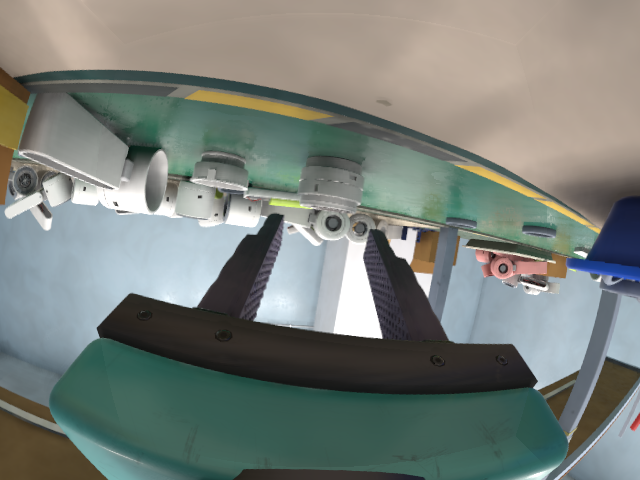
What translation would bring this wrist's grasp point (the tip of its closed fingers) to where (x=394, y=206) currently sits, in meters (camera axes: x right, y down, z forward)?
(0.103, -0.046, 0.195)

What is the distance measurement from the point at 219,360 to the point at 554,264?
3.189 feet

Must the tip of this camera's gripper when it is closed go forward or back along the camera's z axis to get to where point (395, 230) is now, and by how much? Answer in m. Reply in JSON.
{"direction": "forward", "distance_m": 0.465}

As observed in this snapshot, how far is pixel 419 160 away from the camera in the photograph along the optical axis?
15.8 centimetres

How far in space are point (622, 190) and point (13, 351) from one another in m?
4.343

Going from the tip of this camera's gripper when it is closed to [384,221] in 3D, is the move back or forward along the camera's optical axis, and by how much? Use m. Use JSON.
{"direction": "forward", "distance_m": 0.385}

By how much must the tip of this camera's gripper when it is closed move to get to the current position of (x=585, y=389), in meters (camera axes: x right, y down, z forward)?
(0.339, 0.195, 0.016)

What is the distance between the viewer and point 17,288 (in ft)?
6.103

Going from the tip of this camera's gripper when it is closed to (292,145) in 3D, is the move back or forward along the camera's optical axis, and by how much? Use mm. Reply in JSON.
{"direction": "back", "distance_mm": 36}

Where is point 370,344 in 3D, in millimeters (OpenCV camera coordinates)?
(14, 29, 76)

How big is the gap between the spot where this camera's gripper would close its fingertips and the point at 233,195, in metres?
0.255

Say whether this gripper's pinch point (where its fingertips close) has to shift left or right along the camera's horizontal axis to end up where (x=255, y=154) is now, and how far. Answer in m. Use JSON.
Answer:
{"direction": "left", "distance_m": 0.053}

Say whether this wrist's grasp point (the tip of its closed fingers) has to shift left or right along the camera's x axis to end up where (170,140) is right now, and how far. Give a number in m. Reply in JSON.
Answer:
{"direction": "left", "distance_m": 0.115}

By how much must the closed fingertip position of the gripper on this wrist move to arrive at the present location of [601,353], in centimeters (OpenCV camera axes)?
(34.8, 14.4, 1.0)

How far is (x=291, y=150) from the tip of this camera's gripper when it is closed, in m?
0.065

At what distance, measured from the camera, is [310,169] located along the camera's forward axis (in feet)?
0.617

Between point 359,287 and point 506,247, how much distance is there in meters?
1.720

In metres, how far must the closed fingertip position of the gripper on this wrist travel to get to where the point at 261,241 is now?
0.066

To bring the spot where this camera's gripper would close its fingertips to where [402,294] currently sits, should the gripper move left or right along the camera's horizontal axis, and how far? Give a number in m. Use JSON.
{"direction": "right", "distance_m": 0.034}

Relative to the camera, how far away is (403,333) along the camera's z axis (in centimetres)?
10.5
